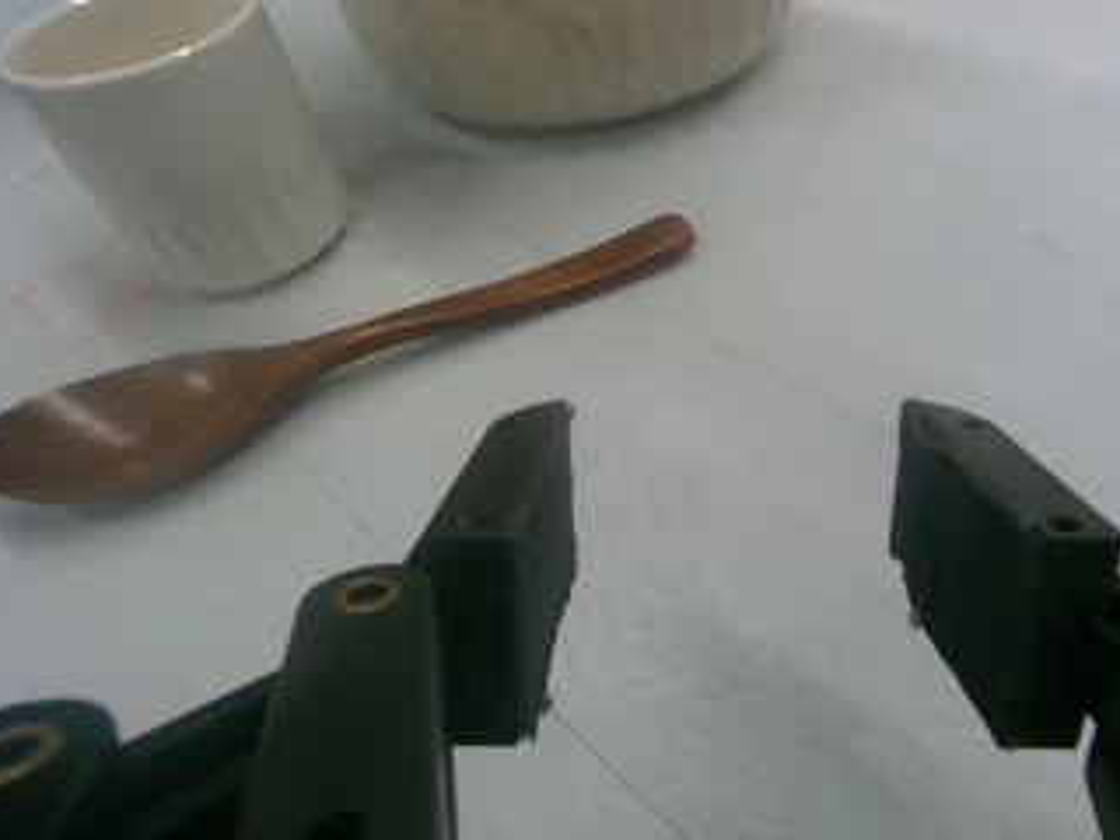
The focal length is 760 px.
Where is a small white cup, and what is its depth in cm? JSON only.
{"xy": [155, 82], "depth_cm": 17.7}
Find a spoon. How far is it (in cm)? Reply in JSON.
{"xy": [124, 428], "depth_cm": 18.2}
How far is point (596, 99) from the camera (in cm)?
24.5
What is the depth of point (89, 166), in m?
0.190
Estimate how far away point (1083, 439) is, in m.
0.171
